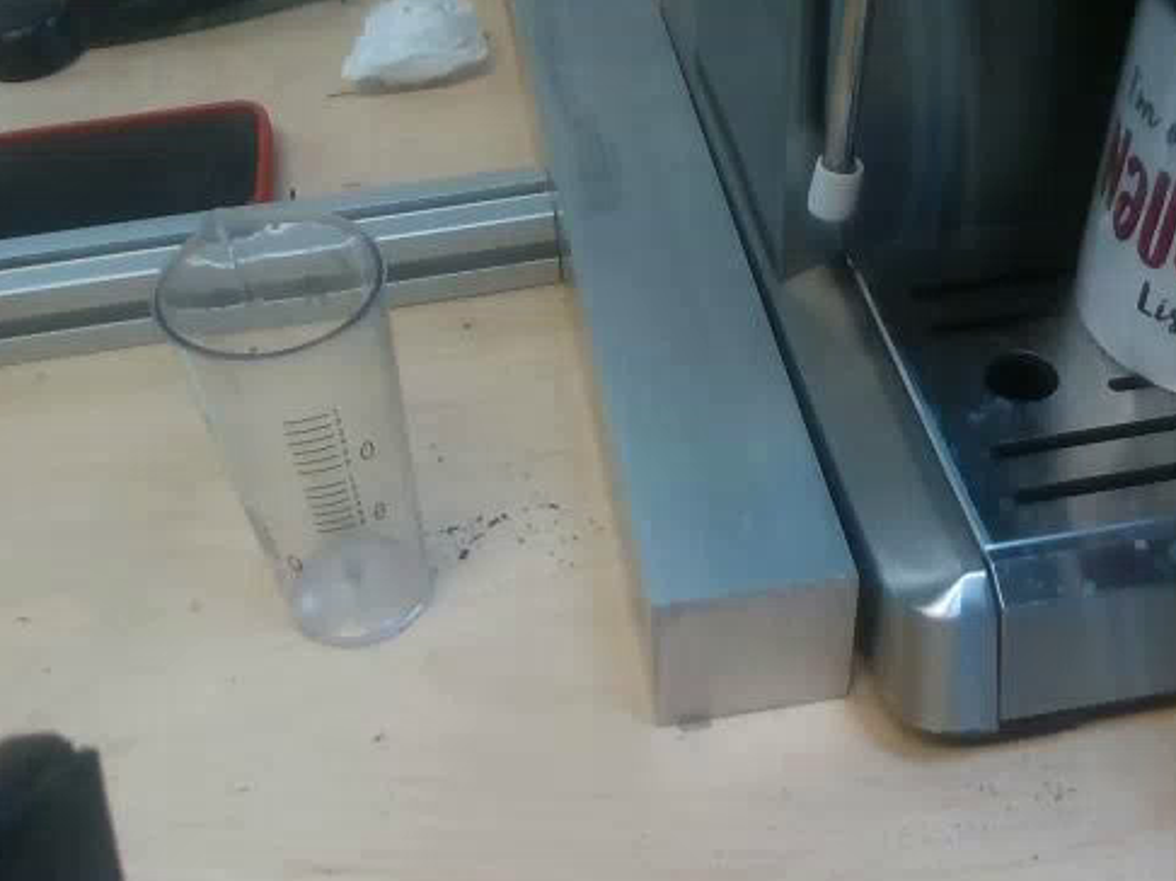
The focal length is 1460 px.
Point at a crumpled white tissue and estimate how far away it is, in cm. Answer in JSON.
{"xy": [417, 37], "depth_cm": 56.9}
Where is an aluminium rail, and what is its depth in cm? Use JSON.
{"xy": [49, 281], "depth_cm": 47.0}
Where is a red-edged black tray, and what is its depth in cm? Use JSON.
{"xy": [59, 177], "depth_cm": 52.8}
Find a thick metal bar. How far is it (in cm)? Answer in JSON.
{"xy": [664, 344], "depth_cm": 40.7}
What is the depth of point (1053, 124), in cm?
39.3
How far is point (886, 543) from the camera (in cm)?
35.0
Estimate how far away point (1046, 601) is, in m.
0.338
